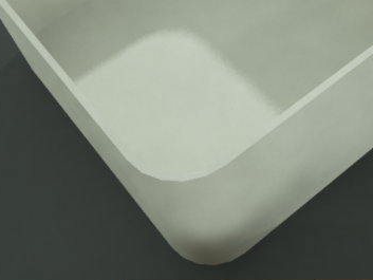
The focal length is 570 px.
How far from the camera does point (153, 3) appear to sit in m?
0.30

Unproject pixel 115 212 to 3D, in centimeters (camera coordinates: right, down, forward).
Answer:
(-3.0, 3.1, 24.5)

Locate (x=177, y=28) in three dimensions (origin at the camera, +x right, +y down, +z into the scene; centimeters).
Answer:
(-0.5, -5.7, 28.9)

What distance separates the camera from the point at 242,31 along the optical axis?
281 mm

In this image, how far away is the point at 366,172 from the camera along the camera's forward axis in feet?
0.77

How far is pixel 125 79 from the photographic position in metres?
0.28

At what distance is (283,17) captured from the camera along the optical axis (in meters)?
0.28

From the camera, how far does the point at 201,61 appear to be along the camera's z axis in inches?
10.85

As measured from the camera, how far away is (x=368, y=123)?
0.22 meters

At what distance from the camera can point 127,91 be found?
0.897ft

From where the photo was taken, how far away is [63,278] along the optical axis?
9.20 inches
